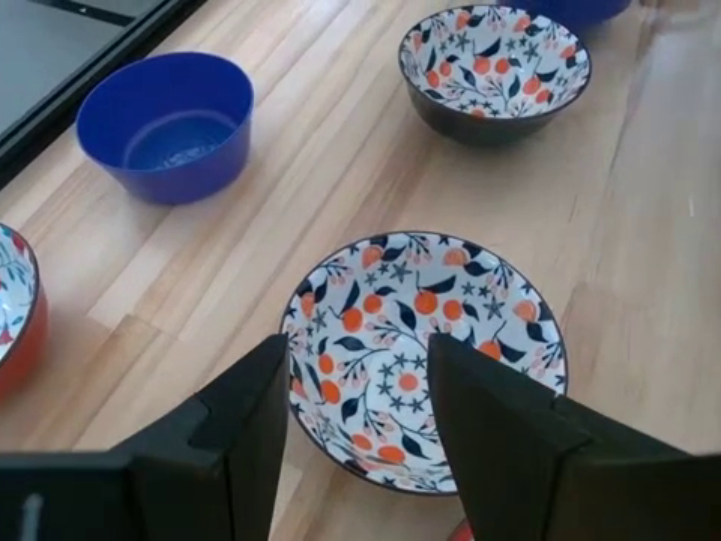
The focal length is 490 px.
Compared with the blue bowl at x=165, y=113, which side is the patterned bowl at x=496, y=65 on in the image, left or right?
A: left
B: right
B: right
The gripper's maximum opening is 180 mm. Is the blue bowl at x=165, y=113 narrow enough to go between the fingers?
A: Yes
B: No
A: Yes
